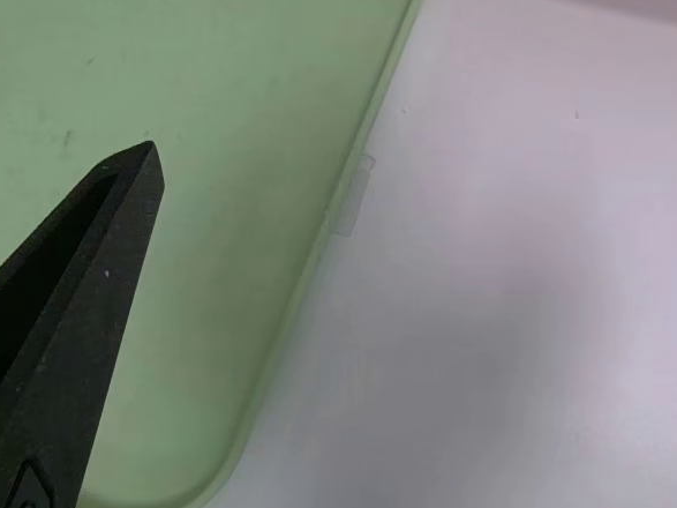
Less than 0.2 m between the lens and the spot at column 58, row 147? nope
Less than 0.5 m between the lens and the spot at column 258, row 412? yep
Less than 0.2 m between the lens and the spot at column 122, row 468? nope
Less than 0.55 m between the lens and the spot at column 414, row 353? yep
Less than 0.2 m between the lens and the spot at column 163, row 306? nope
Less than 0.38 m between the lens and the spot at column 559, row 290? yep
